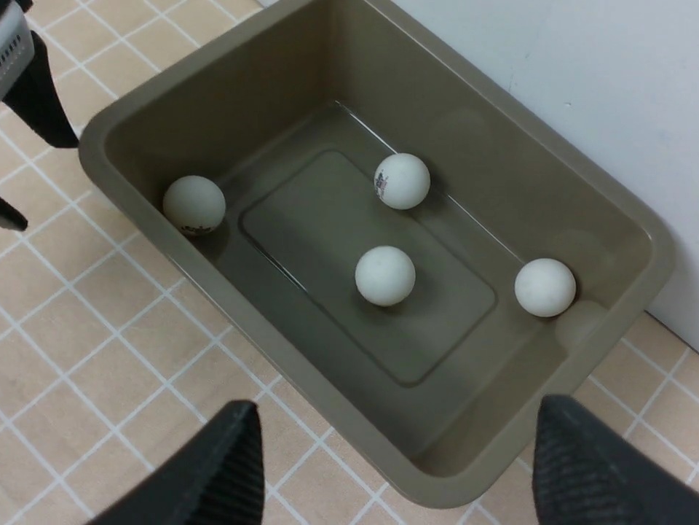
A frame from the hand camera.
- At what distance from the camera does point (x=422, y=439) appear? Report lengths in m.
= 0.416
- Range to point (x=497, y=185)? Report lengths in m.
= 0.458
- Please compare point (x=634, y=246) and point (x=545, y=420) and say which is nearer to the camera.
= point (x=545, y=420)
